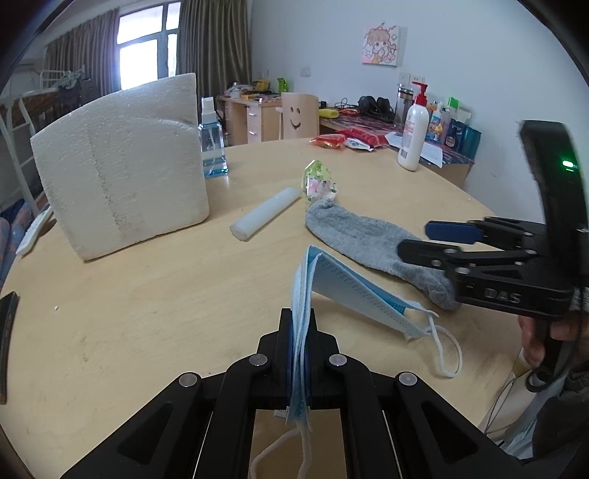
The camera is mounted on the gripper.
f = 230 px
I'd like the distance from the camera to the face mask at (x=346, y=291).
The z-distance from the camera to the face mask at (x=346, y=291) is 5.0 inches.
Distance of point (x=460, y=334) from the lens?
Along the camera's viewing axis, point (x=460, y=334) is 5.7 inches out.
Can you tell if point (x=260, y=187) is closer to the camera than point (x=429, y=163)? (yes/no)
yes
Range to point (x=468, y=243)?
The z-distance from the camera to point (x=468, y=243) is 6.2 inches.
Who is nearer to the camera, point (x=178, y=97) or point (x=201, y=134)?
Between point (x=178, y=97) and point (x=201, y=134), the one more in the foreground is point (x=178, y=97).
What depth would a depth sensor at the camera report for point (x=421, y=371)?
The distance from the camera to point (x=421, y=371) is 4.9 inches.
